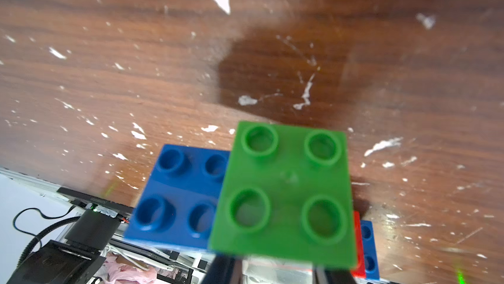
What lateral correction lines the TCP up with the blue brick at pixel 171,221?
Roughly 3.0 centimetres to the left.

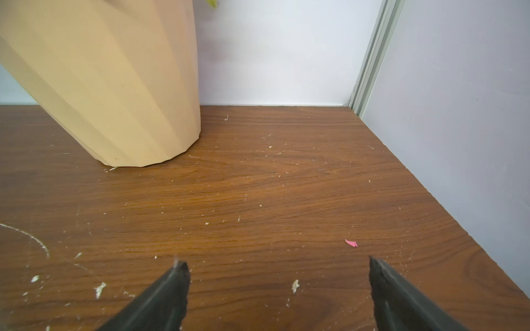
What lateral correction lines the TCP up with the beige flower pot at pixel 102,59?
Roughly 15.7 centimetres to the left.

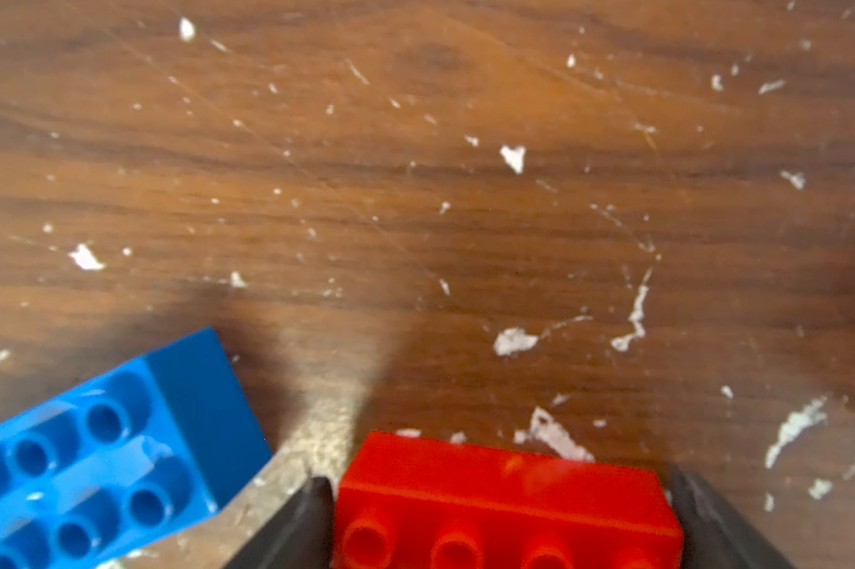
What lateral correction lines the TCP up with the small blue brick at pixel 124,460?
Roughly 6.9 centimetres to the left.

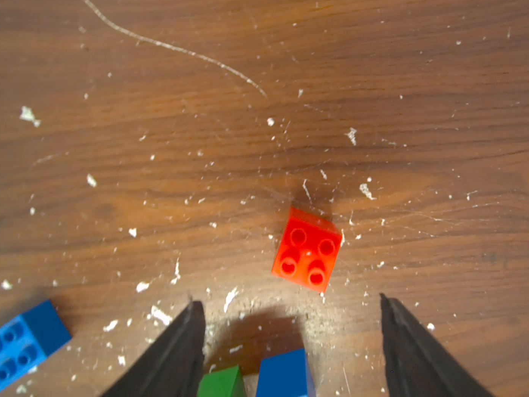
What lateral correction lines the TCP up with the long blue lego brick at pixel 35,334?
Roughly 16.1 centimetres to the left.

